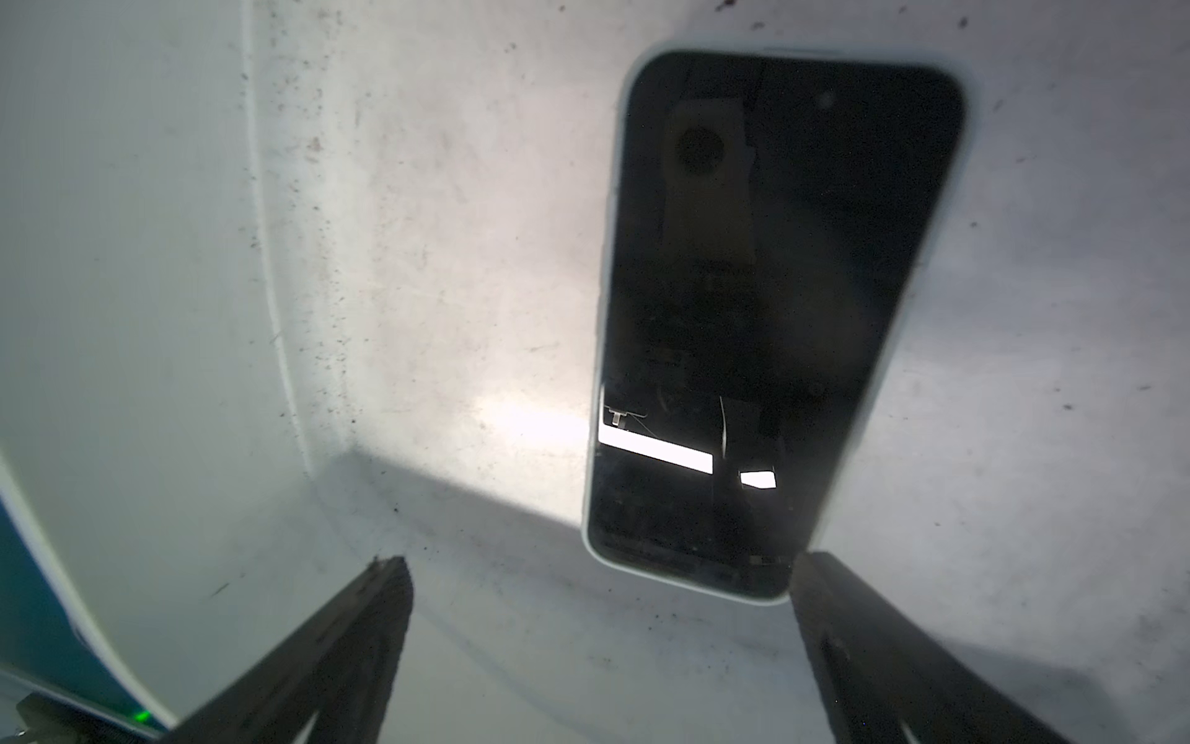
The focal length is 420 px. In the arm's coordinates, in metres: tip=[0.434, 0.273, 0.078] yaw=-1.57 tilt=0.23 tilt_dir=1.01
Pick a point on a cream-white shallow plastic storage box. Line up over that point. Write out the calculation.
Cream-white shallow plastic storage box: at (129, 323)
Going straight down, the gripper lands at: (639, 458)
Gap right in the image ≈ -0.130 m
Gap up in the image ≈ 0.051 m
Image right, in the arm's axes = (cos(yaw), sin(yaw)) = (cos(-1.57), sin(-1.57)) = (0.001, -1.000)
Image up, in the arm's axes = (-sin(yaw), cos(yaw)) = (1.000, 0.001)
Move = gap right * image right + gap up * image up = -0.130 * (0.001, -1.000) + 0.051 * (1.000, 0.001) = (0.051, 0.130) m
Target = tip + move = (0.434, 0.273) + (0.051, 0.130) = (0.485, 0.403) m
Distance to move = sqrt(0.051^2 + 0.130^2) = 0.140 m
Already lined up (within 0.02 m)? 0.140 >= 0.02, so no
